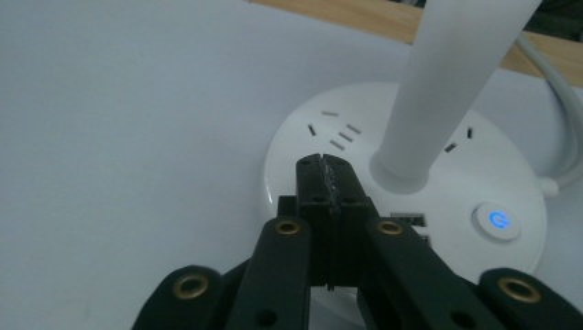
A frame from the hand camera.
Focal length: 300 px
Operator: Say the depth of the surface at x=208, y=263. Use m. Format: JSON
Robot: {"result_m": 0.136}
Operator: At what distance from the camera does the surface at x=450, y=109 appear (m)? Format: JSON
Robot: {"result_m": 0.085}
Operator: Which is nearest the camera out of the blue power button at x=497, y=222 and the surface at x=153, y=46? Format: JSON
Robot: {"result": "blue power button at x=497, y=222"}
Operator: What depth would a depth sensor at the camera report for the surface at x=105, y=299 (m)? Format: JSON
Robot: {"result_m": 0.127}
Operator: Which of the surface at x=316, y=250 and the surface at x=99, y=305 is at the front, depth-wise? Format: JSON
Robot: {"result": "surface at x=316, y=250"}
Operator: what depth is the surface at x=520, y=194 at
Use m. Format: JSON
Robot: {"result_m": 0.120}
